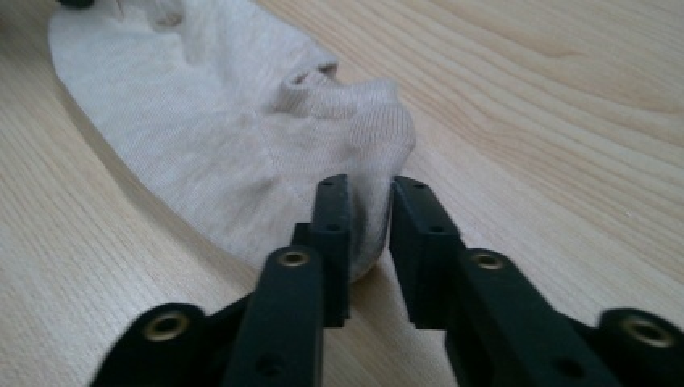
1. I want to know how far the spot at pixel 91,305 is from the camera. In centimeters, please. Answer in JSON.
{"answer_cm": 11.0}
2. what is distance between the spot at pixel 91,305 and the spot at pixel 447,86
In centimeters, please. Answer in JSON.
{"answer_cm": 16.0}
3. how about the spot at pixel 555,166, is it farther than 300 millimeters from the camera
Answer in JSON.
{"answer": false}
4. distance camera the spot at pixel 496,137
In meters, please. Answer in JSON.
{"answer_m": 0.144}
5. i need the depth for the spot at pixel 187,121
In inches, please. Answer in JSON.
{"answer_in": 5.1}
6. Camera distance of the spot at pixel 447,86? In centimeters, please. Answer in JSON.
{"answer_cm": 15.8}
